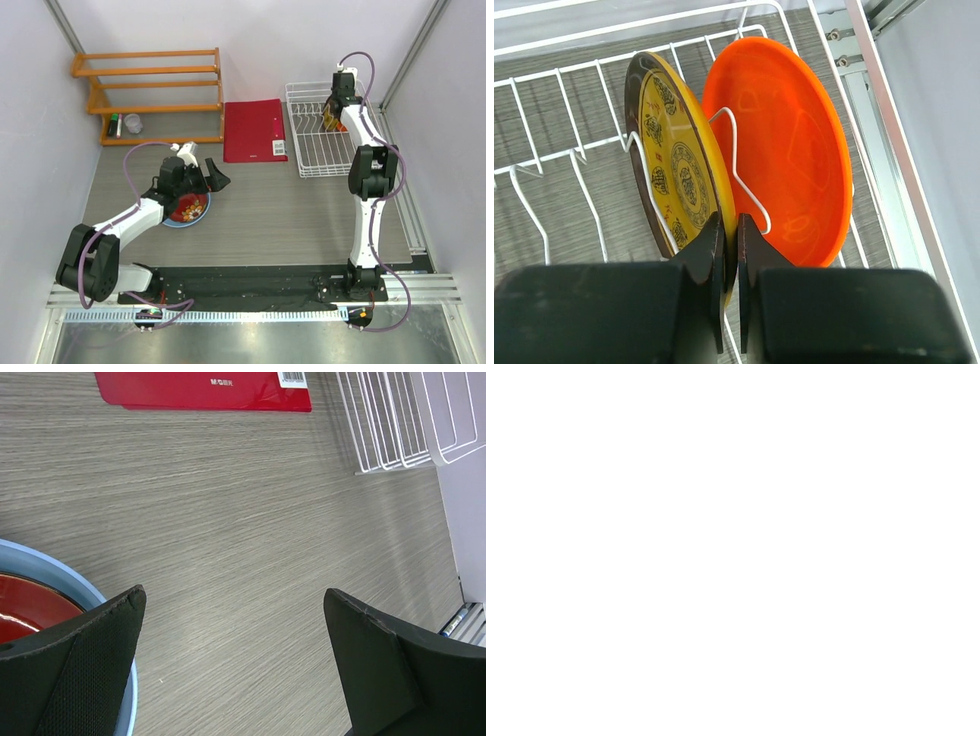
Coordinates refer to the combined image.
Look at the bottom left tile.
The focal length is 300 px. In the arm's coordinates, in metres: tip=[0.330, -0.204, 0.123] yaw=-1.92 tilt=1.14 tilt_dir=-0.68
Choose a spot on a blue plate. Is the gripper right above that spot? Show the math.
Blue plate: pixel (45, 570)
Spot straight below the gripper: (159, 595)
Error right in the picture: about -0.079 m
Error up in the picture: about 0.014 m
Picture right, in the arm's axes = (cos(yaw), sin(yaw)) = (cos(-1.92), sin(-1.92)) = (-0.342, -0.940)
Picture up, in the arm's axes = (-sin(yaw), cos(yaw)) = (0.940, -0.342)
Move = error right * picture right + error up * picture up = -0.079 * (-0.342, -0.940) + 0.014 * (0.940, -0.342) = (0.040, 0.069) m
New position = tip + move = (0.330, -0.204) + (0.040, 0.069) = (0.370, -0.135) m
Distance to move = sqrt(0.040^2 + 0.069^2) = 0.080 m
Lined up (within 0.02 m)? 0.080 >= 0.02, so no
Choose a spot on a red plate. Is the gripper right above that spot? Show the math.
Red plate: pixel (27, 608)
Spot straight below the gripper: (159, 595)
Error right in the picture: about -0.086 m
Error up in the picture: about -0.008 m
Picture right, in the arm's axes = (cos(yaw), sin(yaw)) = (cos(-1.92), sin(-1.92)) = (-0.342, -0.940)
Picture up, in the arm's axes = (-sin(yaw), cos(yaw)) = (0.940, -0.342)
Move = error right * picture right + error up * picture up = -0.086 * (-0.342, -0.940) + (-0.008) * (0.940, -0.342) = (0.022, 0.084) m
New position = tip + move = (0.330, -0.204) + (0.022, 0.084) = (0.352, -0.120) m
Distance to move = sqrt(0.022^2 + 0.084^2) = 0.087 m
Lined up (within 0.02 m)? 0.087 >= 0.02, so no
